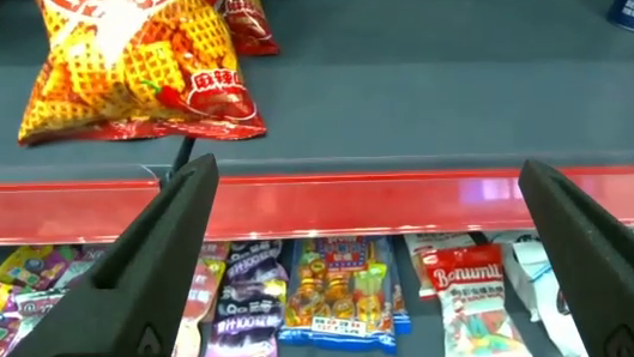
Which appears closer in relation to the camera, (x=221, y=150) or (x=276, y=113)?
(x=221, y=150)

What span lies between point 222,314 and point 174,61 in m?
0.458

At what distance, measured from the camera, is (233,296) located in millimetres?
614

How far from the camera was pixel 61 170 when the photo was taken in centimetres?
24.2

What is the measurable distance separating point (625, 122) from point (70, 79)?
0.347 m

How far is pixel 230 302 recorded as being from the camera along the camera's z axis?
0.608m

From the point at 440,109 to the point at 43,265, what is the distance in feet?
2.277

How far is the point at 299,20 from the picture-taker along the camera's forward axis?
1.307 ft

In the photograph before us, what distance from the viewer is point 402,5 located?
0.418 metres

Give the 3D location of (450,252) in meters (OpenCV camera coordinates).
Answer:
(0.211, 0.118, 0.614)

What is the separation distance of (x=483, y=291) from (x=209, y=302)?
16.12 inches

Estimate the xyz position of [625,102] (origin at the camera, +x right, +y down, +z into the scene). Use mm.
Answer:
(223, -55, 273)

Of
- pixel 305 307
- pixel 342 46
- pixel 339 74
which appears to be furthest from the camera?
pixel 305 307

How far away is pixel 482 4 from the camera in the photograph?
41.4cm

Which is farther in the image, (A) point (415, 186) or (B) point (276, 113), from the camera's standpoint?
(B) point (276, 113)

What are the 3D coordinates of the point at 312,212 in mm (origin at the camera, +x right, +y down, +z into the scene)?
(-3, 21, 238)

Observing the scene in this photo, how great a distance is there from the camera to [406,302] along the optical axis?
59.4cm

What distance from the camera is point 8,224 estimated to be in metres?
0.250

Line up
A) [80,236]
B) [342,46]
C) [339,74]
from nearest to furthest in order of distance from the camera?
[80,236]
[339,74]
[342,46]

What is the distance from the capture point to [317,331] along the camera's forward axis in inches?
20.97

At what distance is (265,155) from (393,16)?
9.53 inches

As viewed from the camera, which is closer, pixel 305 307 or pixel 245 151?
pixel 245 151

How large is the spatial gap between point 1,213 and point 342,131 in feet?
0.694
